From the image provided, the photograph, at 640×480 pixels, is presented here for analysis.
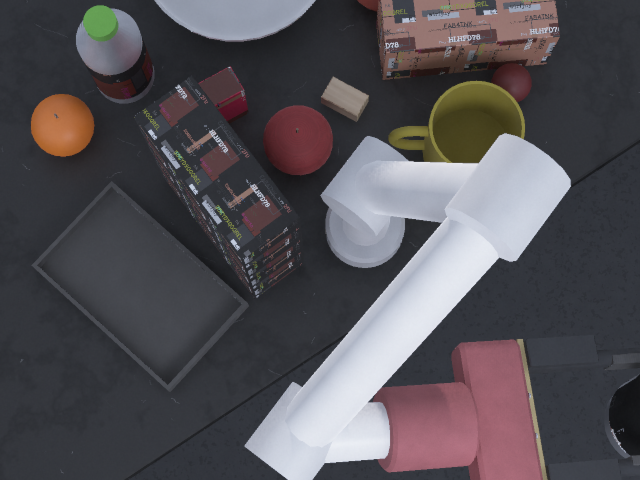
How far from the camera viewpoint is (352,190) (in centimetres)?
116.4

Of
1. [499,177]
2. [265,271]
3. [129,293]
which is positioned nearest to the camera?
[499,177]

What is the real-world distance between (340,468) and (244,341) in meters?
0.712

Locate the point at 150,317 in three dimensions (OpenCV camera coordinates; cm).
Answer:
(-16.6, 7.6, 136.4)

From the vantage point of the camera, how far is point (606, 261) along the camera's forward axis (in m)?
2.082

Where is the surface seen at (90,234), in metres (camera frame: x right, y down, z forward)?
(-0.228, -0.005, 1.380)

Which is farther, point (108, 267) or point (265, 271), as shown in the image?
point (108, 267)

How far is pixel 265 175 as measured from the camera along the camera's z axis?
45.91 inches

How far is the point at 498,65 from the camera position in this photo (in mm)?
1402

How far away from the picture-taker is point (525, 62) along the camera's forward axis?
55.16 inches

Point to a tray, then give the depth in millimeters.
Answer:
(140, 286), 1370 millimeters

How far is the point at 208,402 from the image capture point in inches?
53.20

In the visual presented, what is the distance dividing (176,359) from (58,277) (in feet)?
0.470

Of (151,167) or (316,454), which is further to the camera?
(151,167)

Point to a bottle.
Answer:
[115,54]

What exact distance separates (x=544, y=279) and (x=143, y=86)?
88.6 centimetres

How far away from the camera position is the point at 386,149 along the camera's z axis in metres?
1.170

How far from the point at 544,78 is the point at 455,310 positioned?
2.334 ft

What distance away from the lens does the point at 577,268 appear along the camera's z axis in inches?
81.91
